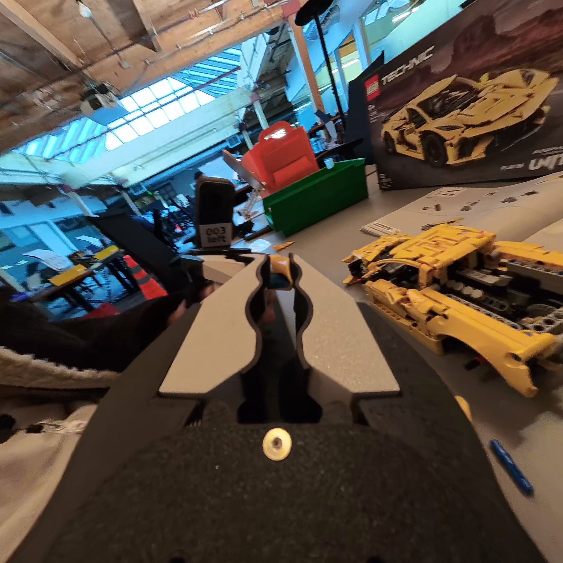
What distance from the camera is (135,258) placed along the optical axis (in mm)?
1070

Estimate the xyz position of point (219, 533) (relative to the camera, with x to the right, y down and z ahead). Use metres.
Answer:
(-0.010, 0.041, 0.039)

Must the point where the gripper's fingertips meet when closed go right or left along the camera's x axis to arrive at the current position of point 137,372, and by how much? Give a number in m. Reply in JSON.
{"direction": "left", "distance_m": 0.041}

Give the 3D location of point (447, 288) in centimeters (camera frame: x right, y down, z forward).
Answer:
(15.4, 0.7, 21.9)

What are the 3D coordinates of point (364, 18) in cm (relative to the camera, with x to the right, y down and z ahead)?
(160.8, -509.6, 456.9)

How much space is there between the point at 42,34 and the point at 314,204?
455.5cm

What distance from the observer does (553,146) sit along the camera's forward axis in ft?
1.135

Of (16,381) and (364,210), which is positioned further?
(364,210)

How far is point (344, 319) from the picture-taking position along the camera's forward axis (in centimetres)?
8.7

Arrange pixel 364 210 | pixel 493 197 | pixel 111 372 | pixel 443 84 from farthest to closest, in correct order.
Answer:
1. pixel 364 210
2. pixel 443 84
3. pixel 493 197
4. pixel 111 372

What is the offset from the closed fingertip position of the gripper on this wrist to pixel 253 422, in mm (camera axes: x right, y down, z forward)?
(-23, 134, 47)

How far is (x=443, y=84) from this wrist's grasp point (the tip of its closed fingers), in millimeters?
521

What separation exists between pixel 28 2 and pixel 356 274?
488.1 centimetres

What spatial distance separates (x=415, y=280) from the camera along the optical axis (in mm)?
253

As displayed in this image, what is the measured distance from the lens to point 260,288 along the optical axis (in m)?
0.104

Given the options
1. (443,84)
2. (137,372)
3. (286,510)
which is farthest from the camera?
(443,84)

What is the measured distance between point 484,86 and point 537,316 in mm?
416

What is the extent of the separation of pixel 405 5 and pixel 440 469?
6.966m

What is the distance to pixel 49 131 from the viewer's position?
12.924 ft

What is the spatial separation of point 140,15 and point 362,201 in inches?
184.62

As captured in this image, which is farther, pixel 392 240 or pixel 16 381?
pixel 392 240

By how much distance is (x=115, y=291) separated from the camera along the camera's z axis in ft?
13.913

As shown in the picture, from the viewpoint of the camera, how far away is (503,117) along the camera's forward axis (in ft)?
1.238

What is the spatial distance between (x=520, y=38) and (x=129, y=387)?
58.0cm

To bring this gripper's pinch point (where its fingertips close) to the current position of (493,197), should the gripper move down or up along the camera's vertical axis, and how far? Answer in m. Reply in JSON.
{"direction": "up", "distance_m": 0.114}

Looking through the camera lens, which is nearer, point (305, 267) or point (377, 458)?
point (377, 458)

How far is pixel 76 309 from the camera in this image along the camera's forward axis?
378.0cm
